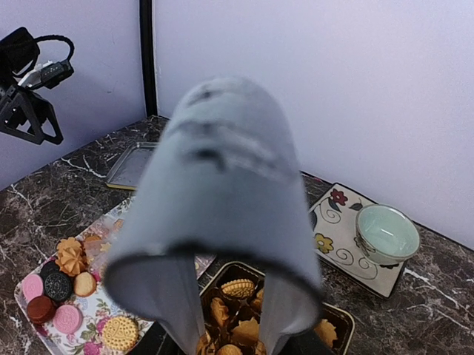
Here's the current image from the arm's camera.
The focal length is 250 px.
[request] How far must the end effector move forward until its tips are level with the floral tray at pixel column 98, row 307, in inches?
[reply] about 4.7 in
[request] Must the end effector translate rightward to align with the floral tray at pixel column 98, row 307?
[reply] no
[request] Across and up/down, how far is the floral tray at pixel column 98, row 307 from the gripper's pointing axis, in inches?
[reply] 7.2 in left and 7.8 in down
